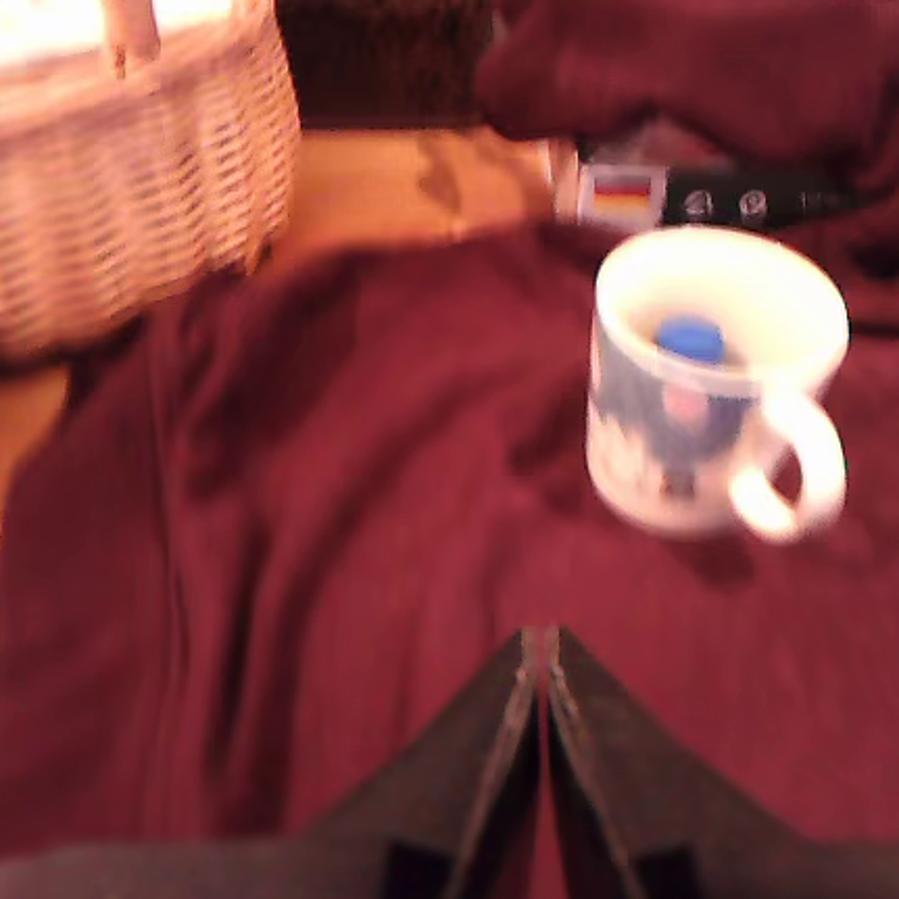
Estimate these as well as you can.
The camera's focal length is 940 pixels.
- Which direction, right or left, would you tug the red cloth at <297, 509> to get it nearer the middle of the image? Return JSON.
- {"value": "right"}
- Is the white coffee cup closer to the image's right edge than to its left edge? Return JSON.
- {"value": "yes"}
